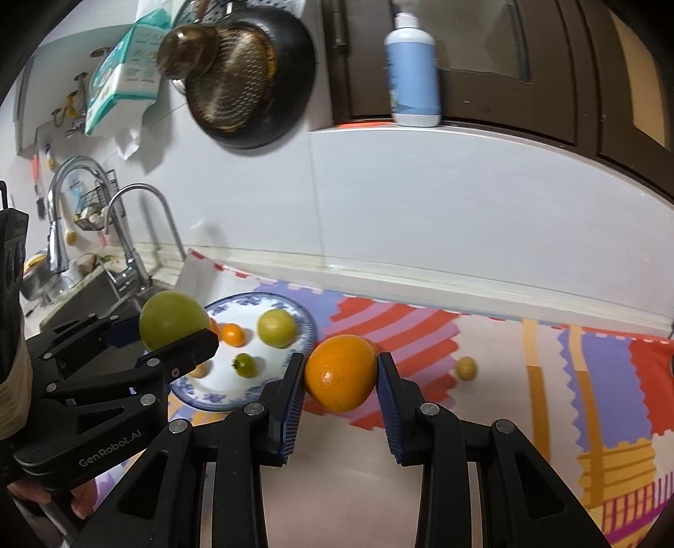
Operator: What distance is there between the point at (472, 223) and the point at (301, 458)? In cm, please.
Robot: 32.2 cm
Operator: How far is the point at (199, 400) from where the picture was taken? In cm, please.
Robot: 25.1 cm
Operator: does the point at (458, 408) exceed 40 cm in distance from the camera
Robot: no
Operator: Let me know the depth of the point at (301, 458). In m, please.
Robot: 0.208 m
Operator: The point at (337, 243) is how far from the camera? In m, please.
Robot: 0.374 m
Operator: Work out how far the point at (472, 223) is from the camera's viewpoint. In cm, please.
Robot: 28.2 cm
